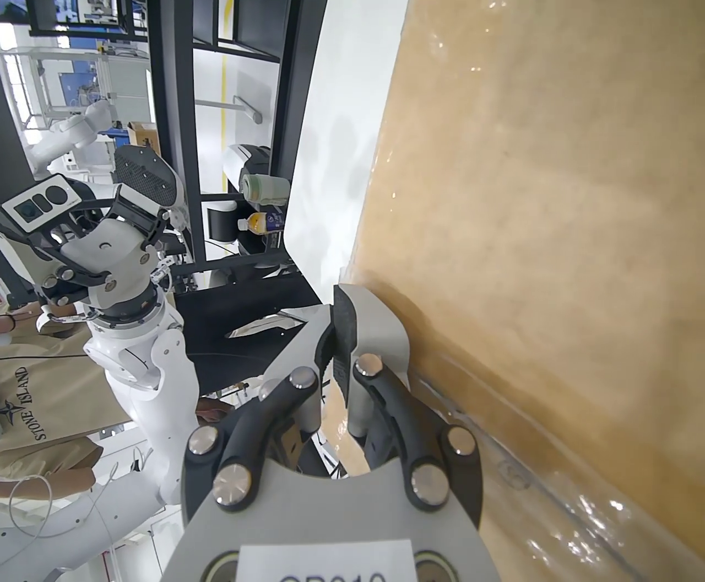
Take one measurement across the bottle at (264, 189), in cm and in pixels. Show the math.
Actual size ≈ 10.3 cm
Endpoints: (263, 205), (265, 175)
Apparent size = √((265 - 263)² + (205 - 175)²) = 30 px
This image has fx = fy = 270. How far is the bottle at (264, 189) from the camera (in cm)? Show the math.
Depth = focal length · actual size / apparent size = 270 · 10.3 / 30 = 92.7 cm
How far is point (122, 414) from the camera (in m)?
0.65
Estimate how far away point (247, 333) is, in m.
0.89
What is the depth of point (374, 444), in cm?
8.1
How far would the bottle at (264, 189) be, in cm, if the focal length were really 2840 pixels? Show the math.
Depth = focal length · actual size / apparent size = 2840 · 10.3 / 30 = 975.1 cm
